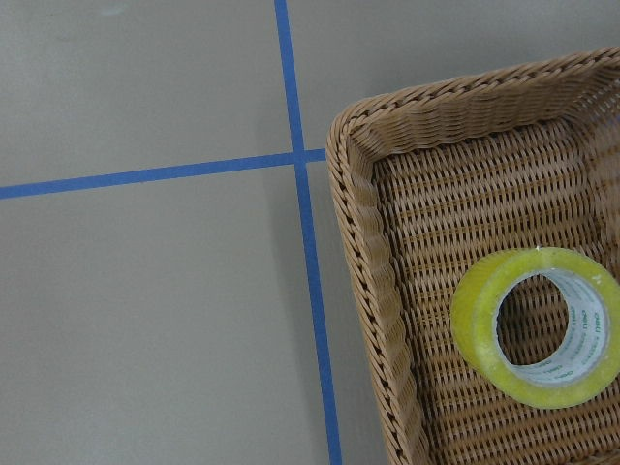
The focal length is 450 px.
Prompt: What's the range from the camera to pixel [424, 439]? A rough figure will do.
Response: Around 36 cm.

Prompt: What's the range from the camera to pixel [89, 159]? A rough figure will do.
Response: Around 38 cm.

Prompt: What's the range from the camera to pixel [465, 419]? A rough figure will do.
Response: Around 36 cm.

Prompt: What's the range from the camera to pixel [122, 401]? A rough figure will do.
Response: Around 37 cm.

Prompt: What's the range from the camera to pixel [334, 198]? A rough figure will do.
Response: Around 31 cm.

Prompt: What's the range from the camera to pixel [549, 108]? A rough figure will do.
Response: Around 35 cm.

